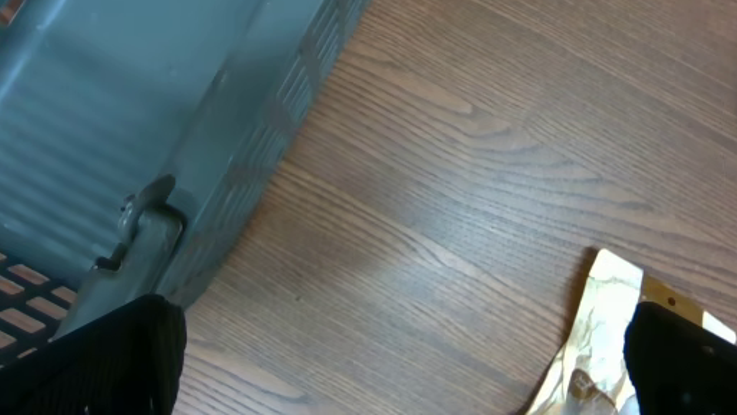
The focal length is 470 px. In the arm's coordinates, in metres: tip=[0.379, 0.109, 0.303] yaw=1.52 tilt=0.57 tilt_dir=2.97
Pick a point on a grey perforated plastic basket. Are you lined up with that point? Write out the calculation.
Grey perforated plastic basket: pixel (148, 15)
Going straight down, the gripper lands at: (371, 235)
Error right in the image ~ -0.197 m
Error up in the image ~ 0.187 m
Image right, in the arm's axes = (cos(yaw), sin(yaw)) = (cos(1.52), sin(1.52)) = (0.051, 0.999)
Image up, in the arm's axes = (-sin(yaw), cos(yaw)) = (-0.999, 0.051)
Move = error right * image right + error up * image up = -0.197 * (0.051, 0.999) + 0.187 * (-0.999, 0.051) = (-0.197, -0.187) m
Target = tip + move = (0.379, 0.109) + (-0.197, -0.187) = (0.182, -0.078) m
Length of the move = sqrt((-0.197)**2 + (-0.187)**2) = 0.272 m
Lined up (within 0.02 m)? 0.272 >= 0.02, so no
